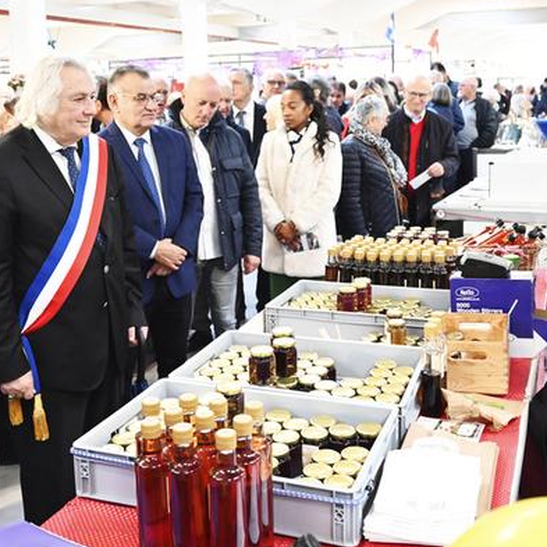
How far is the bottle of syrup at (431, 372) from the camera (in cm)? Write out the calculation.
Endpoints: (434, 316), (432, 417)
Physical span ≈ 25.7 cm
Span in the image = √((434 − 432)² + (417 − 316)²) = 101 px
Focal length ≈ 780 px
Depth = focal length × physical span / span in the image = 780 × 25.7 / 101 = 198.5 cm
